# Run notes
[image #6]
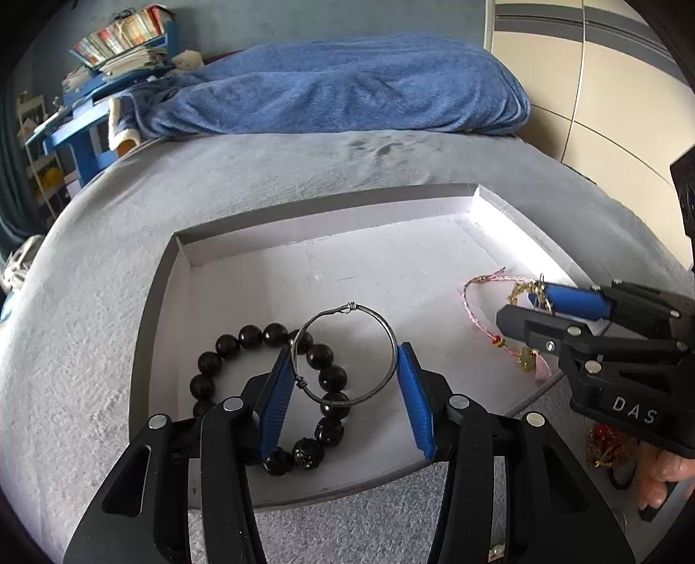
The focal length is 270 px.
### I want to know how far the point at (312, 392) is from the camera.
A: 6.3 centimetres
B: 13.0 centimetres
B: 13.0 centimetres

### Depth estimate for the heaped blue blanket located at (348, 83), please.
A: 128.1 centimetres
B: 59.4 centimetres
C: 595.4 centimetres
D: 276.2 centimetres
B: 59.4 centimetres

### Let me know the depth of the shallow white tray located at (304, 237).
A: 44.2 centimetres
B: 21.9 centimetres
B: 21.9 centimetres

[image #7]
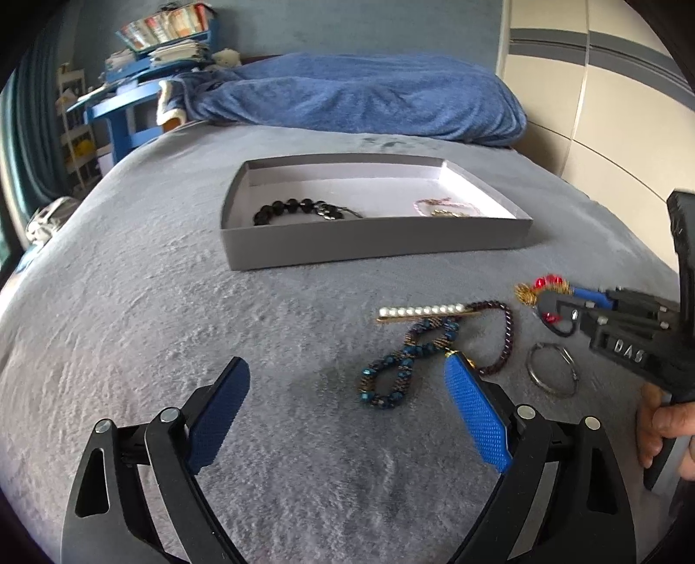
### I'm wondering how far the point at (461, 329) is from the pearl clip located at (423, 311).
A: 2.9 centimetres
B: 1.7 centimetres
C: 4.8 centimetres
A: 2.9 centimetres

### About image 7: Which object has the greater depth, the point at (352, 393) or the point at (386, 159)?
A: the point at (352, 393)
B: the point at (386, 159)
B: the point at (386, 159)

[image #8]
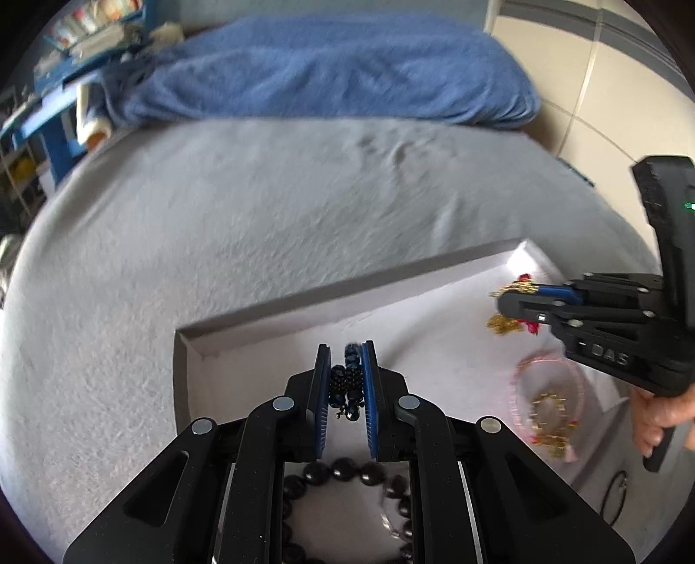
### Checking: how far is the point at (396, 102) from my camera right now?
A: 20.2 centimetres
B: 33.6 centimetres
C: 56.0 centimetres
C: 56.0 centimetres

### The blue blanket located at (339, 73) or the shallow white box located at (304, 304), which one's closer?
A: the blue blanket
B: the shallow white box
B: the shallow white box

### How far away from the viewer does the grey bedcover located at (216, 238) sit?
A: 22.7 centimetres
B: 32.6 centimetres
A: 22.7 centimetres

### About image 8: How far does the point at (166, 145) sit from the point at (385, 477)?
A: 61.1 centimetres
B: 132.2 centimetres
A: 61.1 centimetres

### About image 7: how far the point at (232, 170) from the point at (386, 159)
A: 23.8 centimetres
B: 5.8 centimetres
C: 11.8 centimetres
A: 23.8 centimetres

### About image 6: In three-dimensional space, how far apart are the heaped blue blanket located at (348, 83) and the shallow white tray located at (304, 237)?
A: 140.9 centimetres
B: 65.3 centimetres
B: 65.3 centimetres

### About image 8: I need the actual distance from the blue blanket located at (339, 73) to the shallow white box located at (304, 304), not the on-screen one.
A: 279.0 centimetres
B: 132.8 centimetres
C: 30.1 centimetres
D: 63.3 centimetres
D: 63.3 centimetres

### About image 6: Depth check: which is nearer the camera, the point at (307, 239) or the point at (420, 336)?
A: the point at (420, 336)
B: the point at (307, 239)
A: the point at (420, 336)

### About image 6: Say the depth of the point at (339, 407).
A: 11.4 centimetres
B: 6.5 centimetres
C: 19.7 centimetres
A: 11.4 centimetres

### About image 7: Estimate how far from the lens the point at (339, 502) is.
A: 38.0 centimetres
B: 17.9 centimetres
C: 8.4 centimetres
C: 8.4 centimetres

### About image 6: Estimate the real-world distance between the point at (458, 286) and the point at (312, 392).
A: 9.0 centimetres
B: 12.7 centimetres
B: 12.7 centimetres

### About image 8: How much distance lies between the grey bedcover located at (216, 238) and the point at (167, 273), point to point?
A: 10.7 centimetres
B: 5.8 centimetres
B: 5.8 centimetres

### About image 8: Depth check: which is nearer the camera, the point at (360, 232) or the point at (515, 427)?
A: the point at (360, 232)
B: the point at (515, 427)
B: the point at (515, 427)

